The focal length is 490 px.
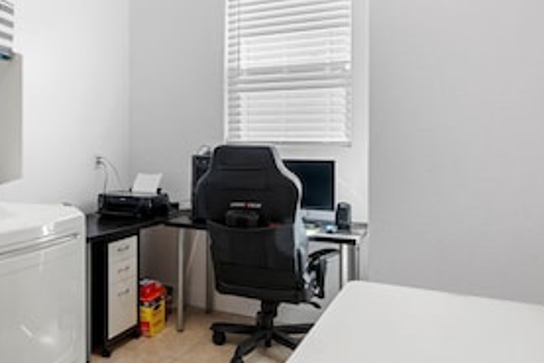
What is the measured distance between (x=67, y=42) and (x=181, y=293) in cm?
186

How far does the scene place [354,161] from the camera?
132 inches

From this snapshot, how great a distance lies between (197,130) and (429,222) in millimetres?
1939

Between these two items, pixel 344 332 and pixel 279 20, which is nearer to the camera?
pixel 344 332

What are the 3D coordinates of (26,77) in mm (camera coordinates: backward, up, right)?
(-2713, 639, -1512)

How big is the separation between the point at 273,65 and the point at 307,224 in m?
1.15

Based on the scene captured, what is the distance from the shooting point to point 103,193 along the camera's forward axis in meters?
3.40

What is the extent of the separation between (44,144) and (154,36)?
1.33 metres

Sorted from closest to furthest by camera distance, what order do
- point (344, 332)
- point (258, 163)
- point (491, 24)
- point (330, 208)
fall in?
1. point (344, 332)
2. point (491, 24)
3. point (258, 163)
4. point (330, 208)

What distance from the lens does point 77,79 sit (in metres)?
3.17

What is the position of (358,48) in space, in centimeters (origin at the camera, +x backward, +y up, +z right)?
(-329, 88, 52)

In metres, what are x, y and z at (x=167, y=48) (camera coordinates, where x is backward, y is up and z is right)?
(-3.67, 1.05, -0.84)

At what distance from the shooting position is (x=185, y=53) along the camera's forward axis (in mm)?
3623

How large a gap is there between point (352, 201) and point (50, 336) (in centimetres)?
210

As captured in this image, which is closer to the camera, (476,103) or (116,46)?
(476,103)

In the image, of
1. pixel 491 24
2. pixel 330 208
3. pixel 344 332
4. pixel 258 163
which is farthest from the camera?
pixel 330 208

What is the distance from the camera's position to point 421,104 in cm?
219

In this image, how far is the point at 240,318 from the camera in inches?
140

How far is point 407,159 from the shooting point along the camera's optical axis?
87.8 inches

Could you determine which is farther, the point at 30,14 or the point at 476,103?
the point at 30,14

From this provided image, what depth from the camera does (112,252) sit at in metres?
2.83

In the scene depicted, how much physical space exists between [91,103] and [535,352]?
3.00m

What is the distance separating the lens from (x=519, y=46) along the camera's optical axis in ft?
6.68
